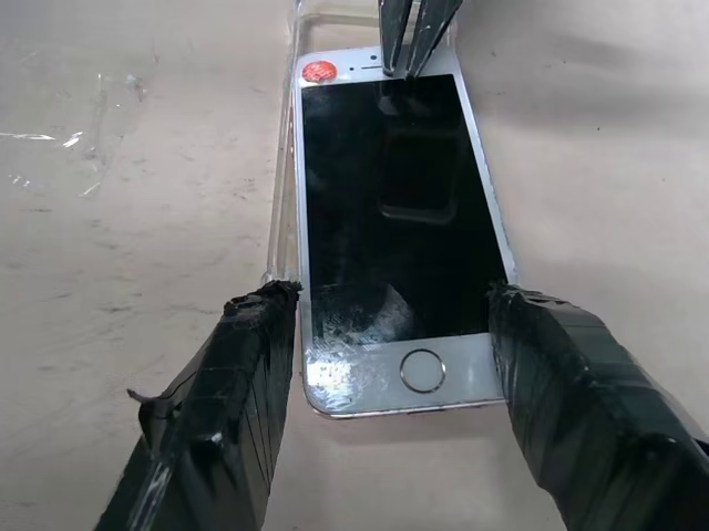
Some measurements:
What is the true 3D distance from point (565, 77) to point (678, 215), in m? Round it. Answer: 0.06
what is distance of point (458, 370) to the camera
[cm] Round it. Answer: 10
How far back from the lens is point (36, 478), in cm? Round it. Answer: 10
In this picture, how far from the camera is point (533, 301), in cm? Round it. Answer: 8
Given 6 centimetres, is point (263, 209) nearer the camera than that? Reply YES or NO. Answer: NO
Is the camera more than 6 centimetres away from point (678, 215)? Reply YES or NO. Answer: YES
